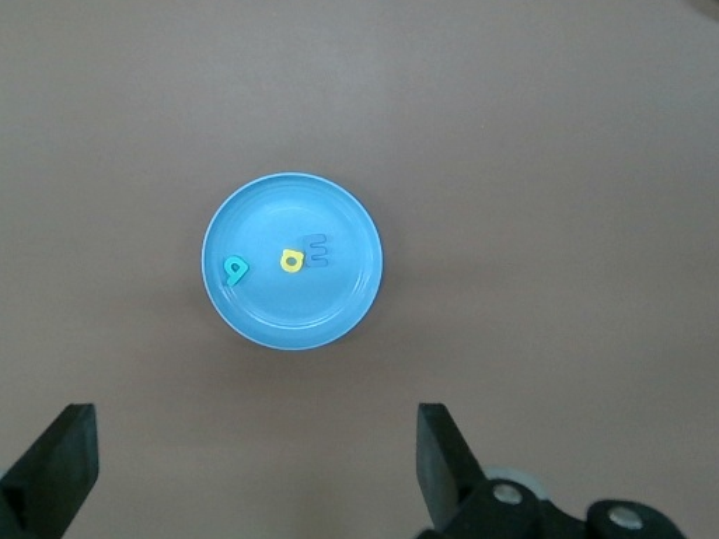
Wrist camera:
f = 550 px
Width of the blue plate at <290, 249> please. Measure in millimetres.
Looks like 196 mm.

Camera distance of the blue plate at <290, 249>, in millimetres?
About 610 mm from the camera.

